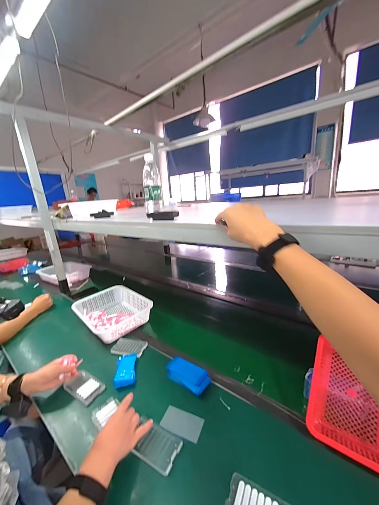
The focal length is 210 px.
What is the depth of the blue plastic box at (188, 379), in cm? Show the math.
Edges: (169, 362), (207, 387)
Physical size ≈ 14.1 cm
Apparent size = √((207 − 169)² + (387 − 362)²) = 45 px
Depth = focal length × physical size ÷ apparent size = 210 × 14.1 ÷ 45 = 65.8 cm
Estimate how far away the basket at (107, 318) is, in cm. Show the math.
Edges: (91, 332), (148, 298)
Physical size ≈ 31.2 cm
Apparent size = √((148 − 91)² + (332 − 298)²) = 66 px
Depth = focal length × physical size ÷ apparent size = 210 × 31.2 ÷ 66 = 99.3 cm
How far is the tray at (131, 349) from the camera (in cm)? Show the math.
Edges: (113, 345), (145, 349)
Physical size ≈ 12.3 cm
Apparent size = √((145 − 113)² + (349 − 345)²) = 32 px
Depth = focal length × physical size ÷ apparent size = 210 × 12.3 ÷ 32 = 80.7 cm
